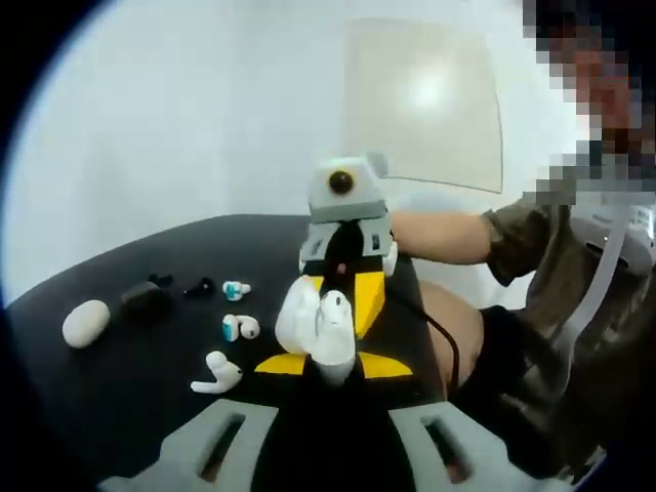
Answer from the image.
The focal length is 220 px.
Along the camera's viewing axis, the point at [268, 325] is 15.2 centimeters out.
Along the camera's viewing axis, the point at [485, 250] is 27.6 centimeters out.
As far as I can tell, the point at [192, 271] is 24.3 centimeters from the camera.
From where the picture was taken, the point at [352, 346] is about 9.7 centimeters away.
